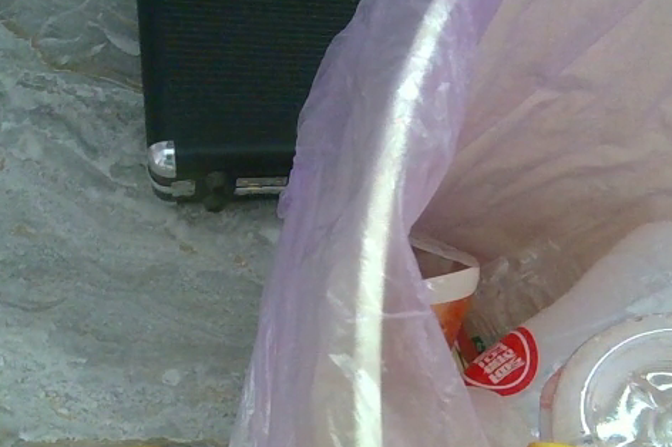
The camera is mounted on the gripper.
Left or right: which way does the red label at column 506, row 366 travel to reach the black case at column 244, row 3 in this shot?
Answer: Left
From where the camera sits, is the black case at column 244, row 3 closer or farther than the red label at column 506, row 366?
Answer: Farther
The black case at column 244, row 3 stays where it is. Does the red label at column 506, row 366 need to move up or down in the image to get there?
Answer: Up
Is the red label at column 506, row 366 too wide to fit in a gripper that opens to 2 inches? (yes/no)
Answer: No
